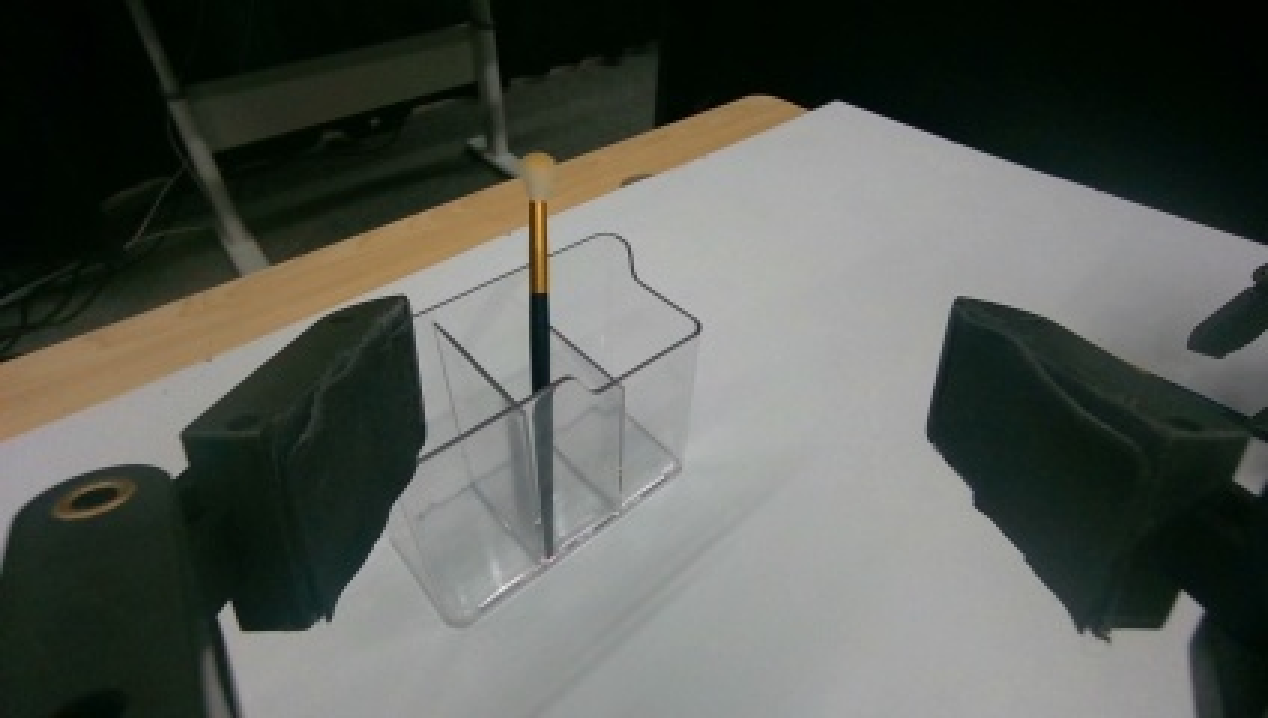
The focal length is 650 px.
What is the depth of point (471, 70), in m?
1.793
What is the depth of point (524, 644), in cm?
24.8
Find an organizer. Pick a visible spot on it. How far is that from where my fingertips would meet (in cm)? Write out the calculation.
Where the fingertips would meet: at (661, 331), depth ≈ 10.8 cm
Organizer: at (596, 429), depth ≈ 23.7 cm
Ahead = object depth - fingertip depth = 23.7 - 10.8 = 12.9 cm
Right of the fingertips ≈ -1.8 cm
Down from the fingertips ≈ 3.0 cm
Total distance = √(ahead² + right² + down²) = √(12.9² + (-1.8)² + 3.0²) = 13.4 cm
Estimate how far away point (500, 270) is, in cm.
42.9
